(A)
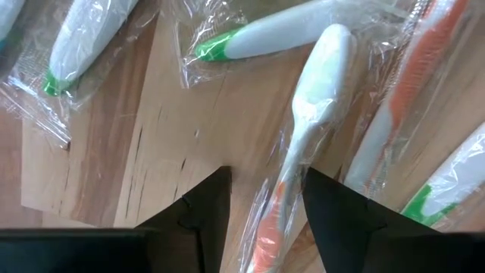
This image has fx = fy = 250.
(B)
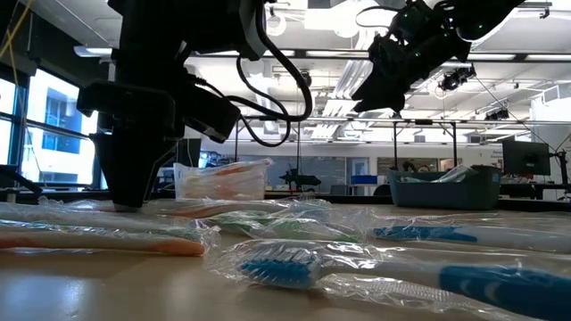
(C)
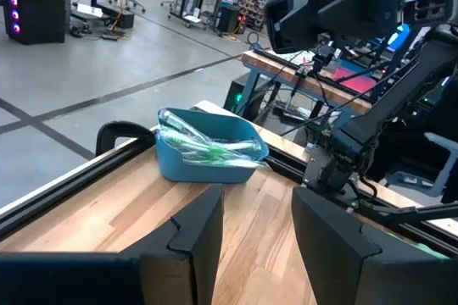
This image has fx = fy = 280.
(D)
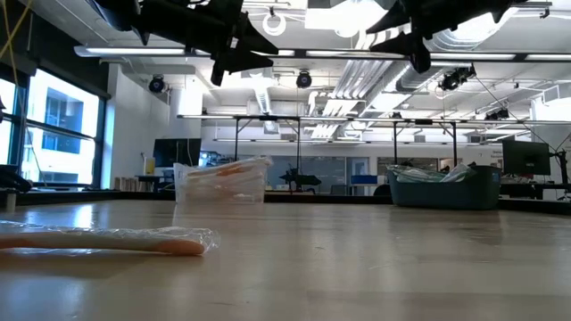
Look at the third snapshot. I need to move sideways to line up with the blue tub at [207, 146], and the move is 6.1 centimetres left.
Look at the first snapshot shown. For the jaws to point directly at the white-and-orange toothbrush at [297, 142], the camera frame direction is up.
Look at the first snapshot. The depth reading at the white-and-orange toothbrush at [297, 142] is 8.6 centimetres.
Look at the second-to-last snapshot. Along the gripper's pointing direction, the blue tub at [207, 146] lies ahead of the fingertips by 38.4 centimetres.
